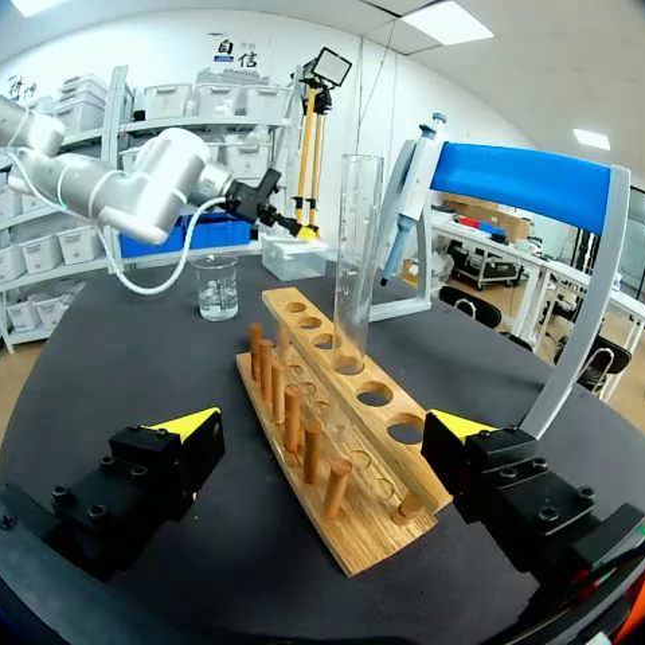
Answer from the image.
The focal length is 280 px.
### Is the width of the tube located at [363, 171] above 0.0093 m? Yes or no?
Yes

